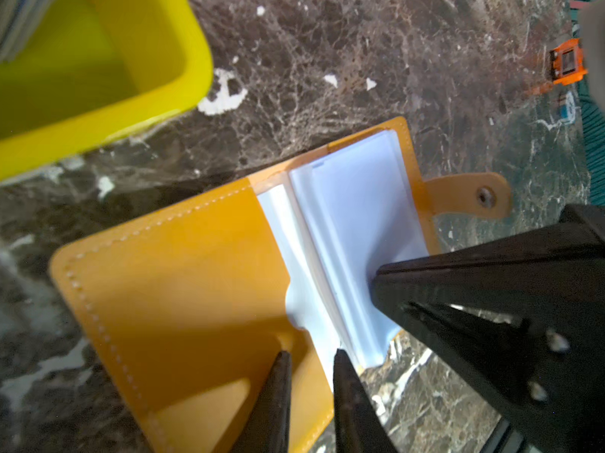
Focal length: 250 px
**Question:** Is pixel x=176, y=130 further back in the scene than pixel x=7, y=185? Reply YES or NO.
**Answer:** YES

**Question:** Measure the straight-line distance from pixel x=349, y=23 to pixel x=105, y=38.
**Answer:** A straight line from pixel x=349, y=23 to pixel x=105, y=38 would be 4.4 inches long.

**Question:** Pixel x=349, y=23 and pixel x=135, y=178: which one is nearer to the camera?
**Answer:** From the camera's viewpoint, the closer of pixel x=349, y=23 and pixel x=135, y=178 is pixel x=135, y=178.

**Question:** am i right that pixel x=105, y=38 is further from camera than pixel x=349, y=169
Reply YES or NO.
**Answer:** NO

